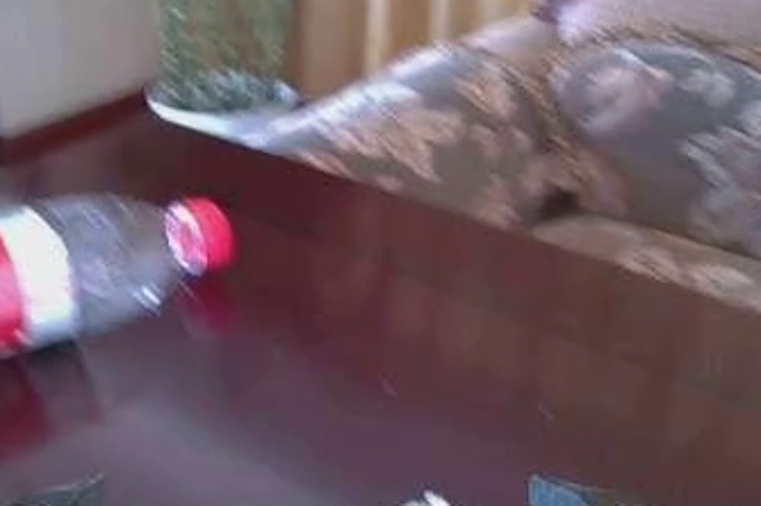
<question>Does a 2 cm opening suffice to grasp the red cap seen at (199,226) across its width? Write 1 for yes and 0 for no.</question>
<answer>0</answer>
